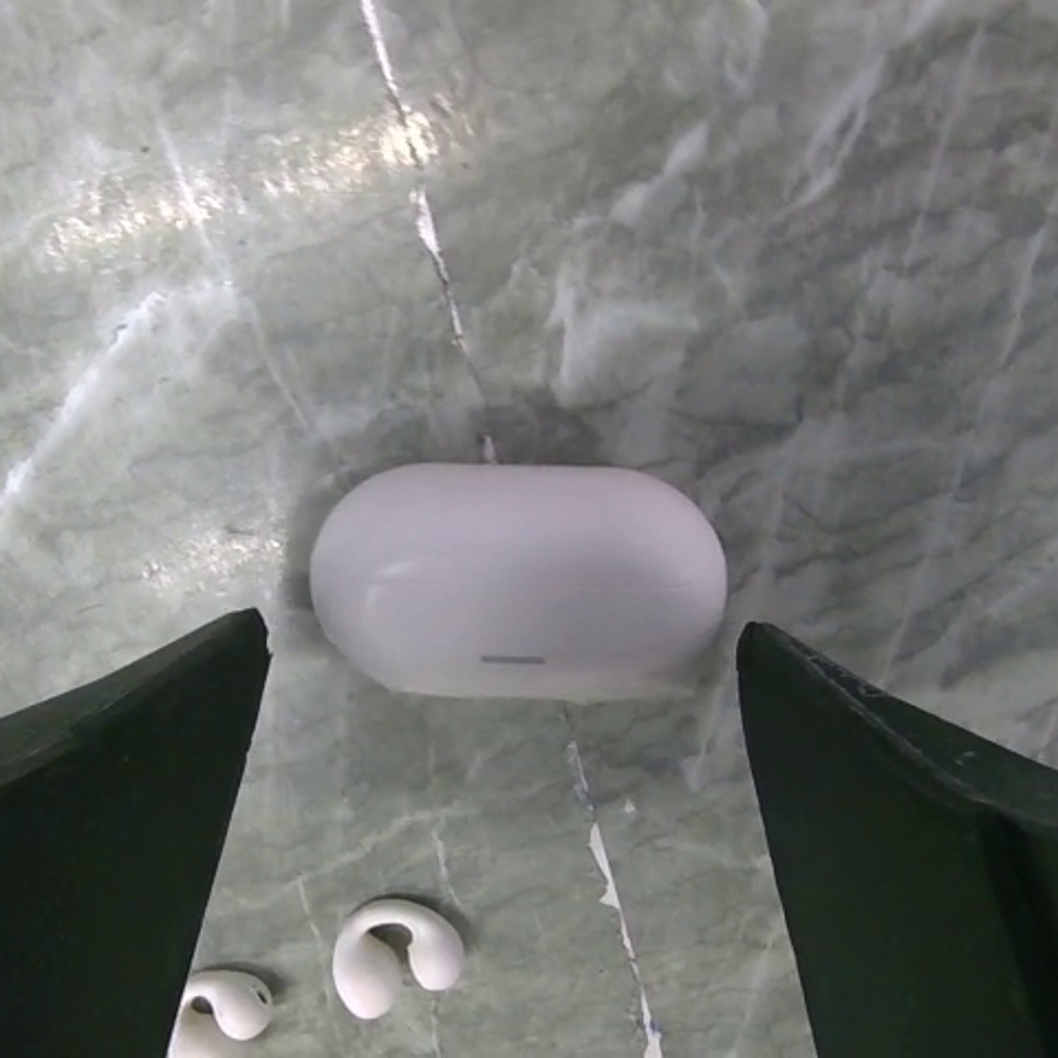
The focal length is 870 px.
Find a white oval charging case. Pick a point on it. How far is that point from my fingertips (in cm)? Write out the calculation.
Where the fingertips would meet: at (500, 637), depth ≈ 14.9 cm
White oval charging case: at (466, 583), depth ≈ 13.3 cm
Forward = object depth - fingertip depth = 13.3 - 14.9 = -1.6 cm
Right of the fingertips ≈ -0.5 cm
Down from the fingertips ≈ -1.0 cm
Distance = sqrt(forward^2 + right^2 + down^2) = sqrt((-1.6)^2 + (-0.5)^2 + (-1.0)^2) = 2.0 cm
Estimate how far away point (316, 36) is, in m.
0.126
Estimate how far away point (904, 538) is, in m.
0.151
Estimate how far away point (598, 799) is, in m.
0.175
